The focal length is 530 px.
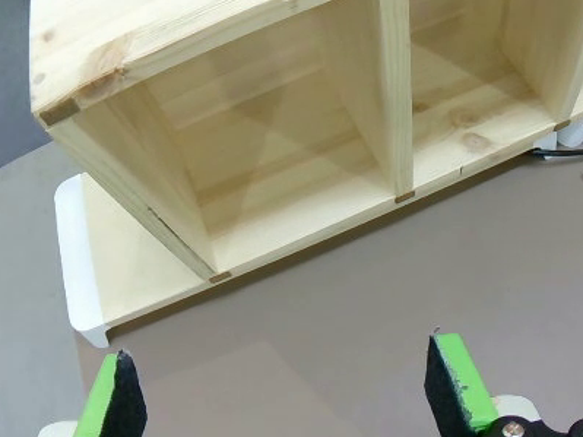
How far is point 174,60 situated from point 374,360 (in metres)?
0.347

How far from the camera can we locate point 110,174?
0.318 meters

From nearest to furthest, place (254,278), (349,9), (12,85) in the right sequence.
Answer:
(349,9), (254,278), (12,85)

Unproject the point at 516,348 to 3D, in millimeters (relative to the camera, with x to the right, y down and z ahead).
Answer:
(217, 128, 472)

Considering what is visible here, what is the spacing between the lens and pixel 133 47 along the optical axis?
26.8 cm

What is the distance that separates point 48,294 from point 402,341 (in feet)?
4.077

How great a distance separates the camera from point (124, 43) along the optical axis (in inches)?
10.70

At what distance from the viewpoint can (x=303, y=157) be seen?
0.532 meters

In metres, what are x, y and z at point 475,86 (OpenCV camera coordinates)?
(0.193, -0.138, 0.523)

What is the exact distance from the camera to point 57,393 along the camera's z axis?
1299mm

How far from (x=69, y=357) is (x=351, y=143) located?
114.3 centimetres

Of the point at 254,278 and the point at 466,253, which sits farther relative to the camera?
the point at 254,278

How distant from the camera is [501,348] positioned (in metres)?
0.475

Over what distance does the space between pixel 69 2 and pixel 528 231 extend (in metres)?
0.472

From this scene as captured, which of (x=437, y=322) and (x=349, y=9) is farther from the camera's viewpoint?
(x=437, y=322)

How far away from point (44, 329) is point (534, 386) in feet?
4.377

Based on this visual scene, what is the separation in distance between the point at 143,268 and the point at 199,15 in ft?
1.085

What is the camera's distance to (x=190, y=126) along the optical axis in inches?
22.55

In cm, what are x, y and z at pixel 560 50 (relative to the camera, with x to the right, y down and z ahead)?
(24.2, -15.1, 41.9)

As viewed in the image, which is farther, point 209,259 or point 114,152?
point 209,259

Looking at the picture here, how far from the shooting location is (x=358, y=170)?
0.513 meters

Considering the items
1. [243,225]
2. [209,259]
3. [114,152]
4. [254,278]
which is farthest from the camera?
[254,278]

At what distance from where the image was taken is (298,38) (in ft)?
1.730
